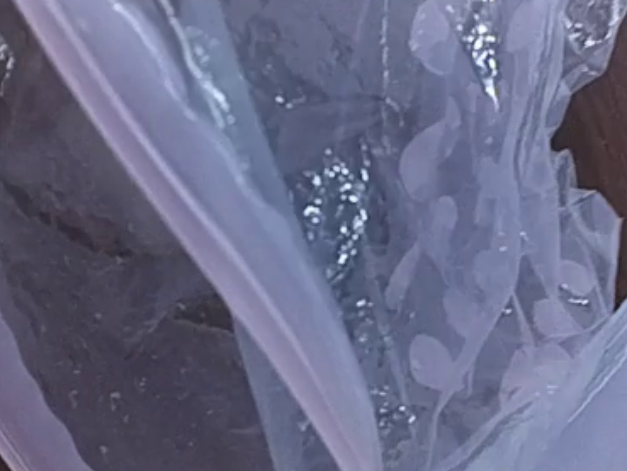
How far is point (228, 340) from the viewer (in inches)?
9.60

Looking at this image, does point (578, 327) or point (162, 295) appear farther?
point (578, 327)

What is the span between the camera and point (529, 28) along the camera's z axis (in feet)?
0.996

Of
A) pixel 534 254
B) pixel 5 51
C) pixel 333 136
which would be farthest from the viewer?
pixel 534 254

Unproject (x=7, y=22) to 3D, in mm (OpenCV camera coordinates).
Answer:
(-128, -85, 205)

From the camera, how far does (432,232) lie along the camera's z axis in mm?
289

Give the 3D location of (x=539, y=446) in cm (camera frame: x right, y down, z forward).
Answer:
(14.0, 13.4, 32.8)

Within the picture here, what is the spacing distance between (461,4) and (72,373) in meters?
0.263

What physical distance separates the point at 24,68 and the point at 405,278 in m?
0.201

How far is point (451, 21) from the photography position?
281 millimetres

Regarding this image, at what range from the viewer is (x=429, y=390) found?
0.930 ft

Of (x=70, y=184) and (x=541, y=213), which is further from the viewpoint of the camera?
(x=541, y=213)

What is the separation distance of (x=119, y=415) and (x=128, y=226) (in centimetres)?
8.4

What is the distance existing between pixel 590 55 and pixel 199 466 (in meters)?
0.328

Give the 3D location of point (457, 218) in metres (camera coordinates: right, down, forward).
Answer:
(0.075, -0.009, 0.294)

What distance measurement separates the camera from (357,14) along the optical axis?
0.866ft

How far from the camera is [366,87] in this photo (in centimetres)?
26.9

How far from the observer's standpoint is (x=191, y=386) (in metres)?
0.246

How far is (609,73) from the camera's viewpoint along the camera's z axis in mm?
335

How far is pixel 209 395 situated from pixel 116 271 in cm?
6.8

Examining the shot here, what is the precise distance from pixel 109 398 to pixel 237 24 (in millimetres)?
174

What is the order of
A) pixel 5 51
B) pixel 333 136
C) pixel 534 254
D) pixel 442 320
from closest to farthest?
pixel 5 51 < pixel 333 136 < pixel 442 320 < pixel 534 254

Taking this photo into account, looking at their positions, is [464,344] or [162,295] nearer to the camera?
[162,295]
